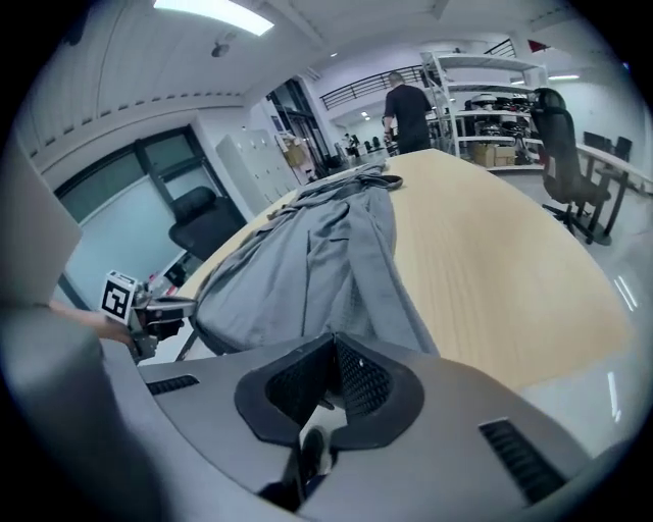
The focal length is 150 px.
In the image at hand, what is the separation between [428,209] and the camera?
0.740 ft

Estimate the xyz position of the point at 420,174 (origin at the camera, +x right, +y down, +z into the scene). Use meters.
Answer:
(0.243, -0.244, 0.370)

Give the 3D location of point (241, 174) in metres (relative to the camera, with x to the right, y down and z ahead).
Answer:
(-1.397, -1.280, 1.909)

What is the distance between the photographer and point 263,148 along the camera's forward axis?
2.060 meters

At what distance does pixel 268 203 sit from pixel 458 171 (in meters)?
2.388

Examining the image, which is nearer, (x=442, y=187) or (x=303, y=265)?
(x=303, y=265)

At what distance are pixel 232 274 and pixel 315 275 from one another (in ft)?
0.714

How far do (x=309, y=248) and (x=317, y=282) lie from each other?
84 millimetres

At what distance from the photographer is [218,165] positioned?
186.4 cm

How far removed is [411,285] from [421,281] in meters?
0.011

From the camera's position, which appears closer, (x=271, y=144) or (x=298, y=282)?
(x=298, y=282)

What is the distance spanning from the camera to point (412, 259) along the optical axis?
0.163 metres

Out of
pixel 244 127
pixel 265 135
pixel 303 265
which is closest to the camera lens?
pixel 303 265

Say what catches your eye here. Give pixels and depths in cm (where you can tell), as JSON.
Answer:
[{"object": "fabric", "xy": [306, 265], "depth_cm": 20.7}, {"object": "person", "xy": [408, 107]}]

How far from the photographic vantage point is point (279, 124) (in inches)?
116.13

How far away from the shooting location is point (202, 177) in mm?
1840

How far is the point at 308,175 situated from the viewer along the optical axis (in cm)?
384.3

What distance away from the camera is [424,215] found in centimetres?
21.6
